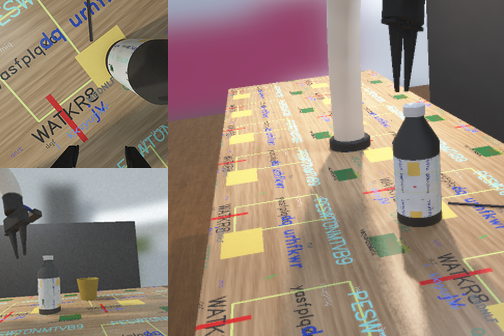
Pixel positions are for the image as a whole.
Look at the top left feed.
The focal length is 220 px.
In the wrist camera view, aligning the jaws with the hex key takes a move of 2.1 cm left and 12.8 cm up.
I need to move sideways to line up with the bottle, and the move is 4.8 cm right.
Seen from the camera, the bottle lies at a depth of 19.2 cm.
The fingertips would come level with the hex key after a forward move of 16.4 cm.
